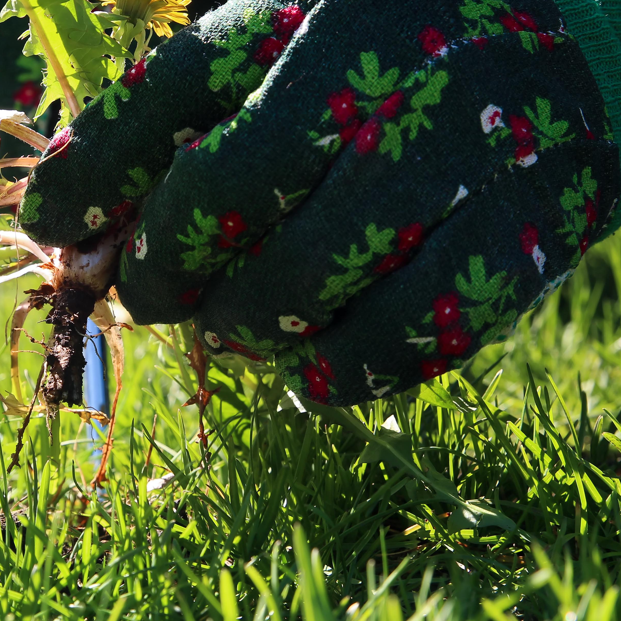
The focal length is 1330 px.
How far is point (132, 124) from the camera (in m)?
0.297
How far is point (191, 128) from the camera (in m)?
0.299
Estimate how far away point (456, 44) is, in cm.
28.8
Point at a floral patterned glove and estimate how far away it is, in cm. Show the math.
Location: (347, 165)
Edges: (29, 232), (604, 112)
Size in pixels = √((604 - 29)² + (232 - 112)²) = 587 px
Real size ≈ 12.9 cm
Distance from the camera = focal length · real size / size in pixels = 1330 · 12.9 / 587 = 29.2 cm
